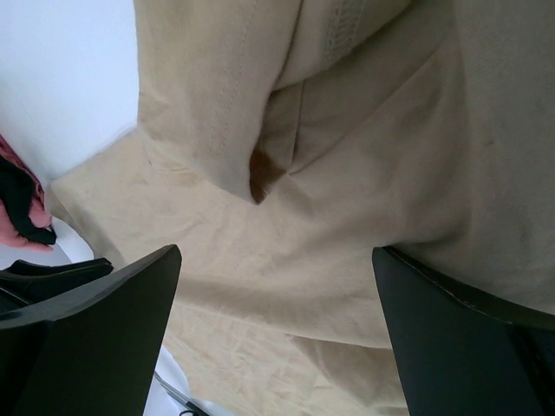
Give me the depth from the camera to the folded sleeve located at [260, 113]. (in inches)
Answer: 4.8 inches
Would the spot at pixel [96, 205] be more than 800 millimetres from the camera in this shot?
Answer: no
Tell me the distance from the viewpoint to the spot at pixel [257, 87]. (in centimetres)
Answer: 11.8 centimetres
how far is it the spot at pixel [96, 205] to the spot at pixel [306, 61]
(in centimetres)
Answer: 37.2 centimetres
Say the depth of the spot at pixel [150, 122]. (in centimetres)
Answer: 16.1 centimetres
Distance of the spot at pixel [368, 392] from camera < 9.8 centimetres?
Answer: no
